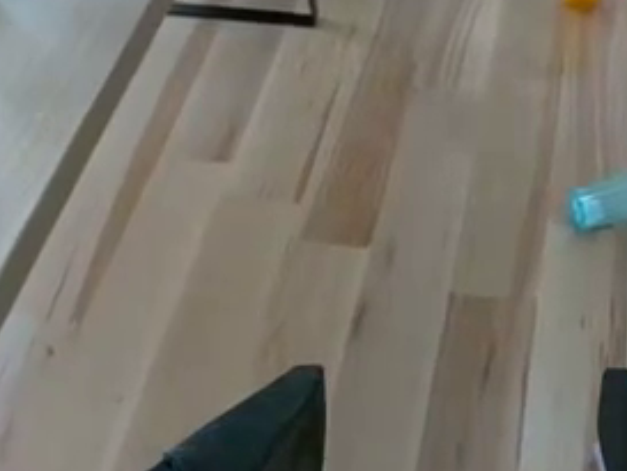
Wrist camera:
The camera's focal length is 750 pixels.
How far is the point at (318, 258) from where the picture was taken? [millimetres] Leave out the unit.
389
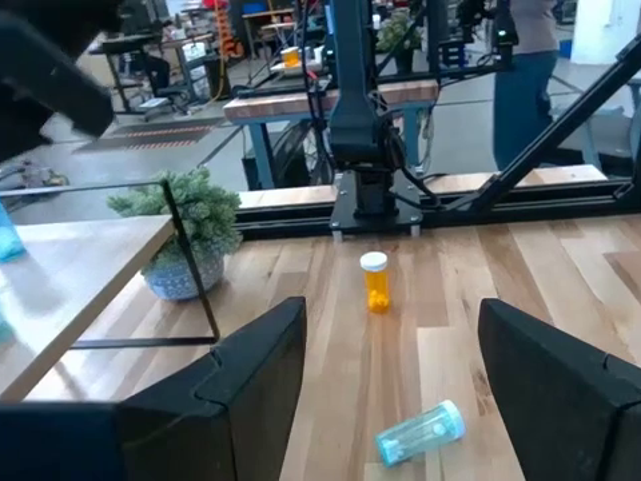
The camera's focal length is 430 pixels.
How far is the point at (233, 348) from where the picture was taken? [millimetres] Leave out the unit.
76
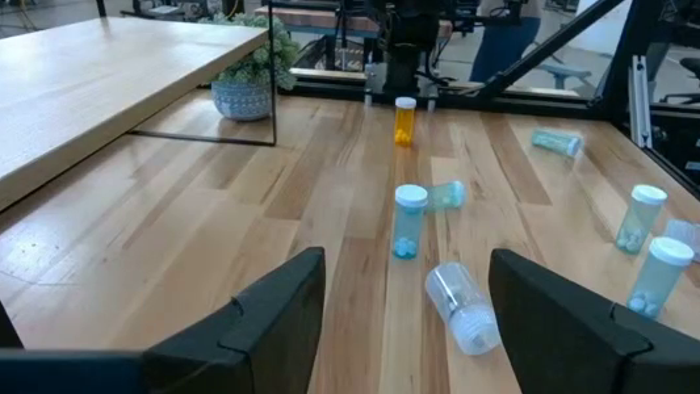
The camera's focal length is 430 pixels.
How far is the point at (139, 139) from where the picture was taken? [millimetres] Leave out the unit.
568
